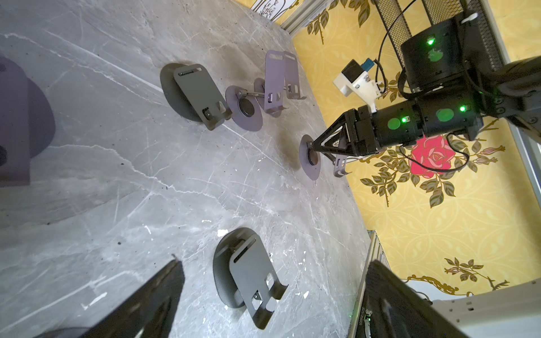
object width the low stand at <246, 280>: 0.07 metres
